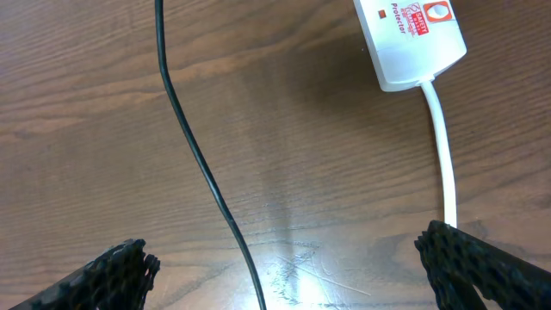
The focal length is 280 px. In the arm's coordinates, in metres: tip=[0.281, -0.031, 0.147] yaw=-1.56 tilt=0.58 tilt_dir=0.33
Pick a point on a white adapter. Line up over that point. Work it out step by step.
White adapter: at (411, 33)
Where the gripper would land: (310, 214)
Gap right in the picture ~ 0.084 m
Gap up in the picture ~ 0.142 m
Picture right, in the arm's axes = (cos(yaw), sin(yaw)) = (cos(-1.56), sin(-1.56)) = (0.011, -1.000)
Picture up, in the arm's axes = (-sin(yaw), cos(yaw)) = (1.000, 0.011)
Move = gap right * picture right + gap up * picture up = 0.084 * (0.011, -1.000) + 0.142 * (1.000, 0.011) = (0.143, -0.082) m
Target = tip + move = (0.281, -0.031) + (0.143, -0.082) = (0.424, -0.113) m
Distance to move = sqrt(0.143**2 + (-0.082)**2) = 0.165 m
Lined up before the move (within 0.02 m)? 0.165 >= 0.02, so no
